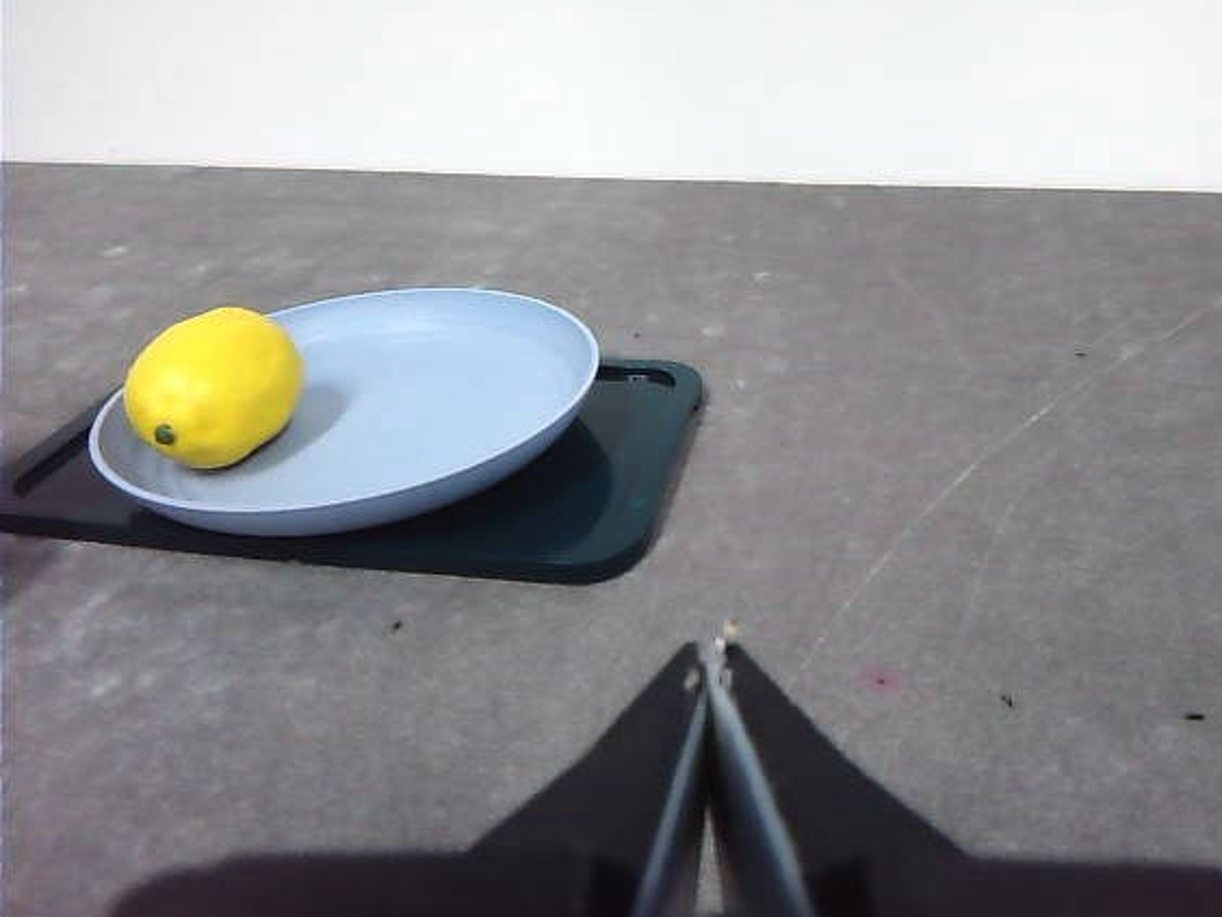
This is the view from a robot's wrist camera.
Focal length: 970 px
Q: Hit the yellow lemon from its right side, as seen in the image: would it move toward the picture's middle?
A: no
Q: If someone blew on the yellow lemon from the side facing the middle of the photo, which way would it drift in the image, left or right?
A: left
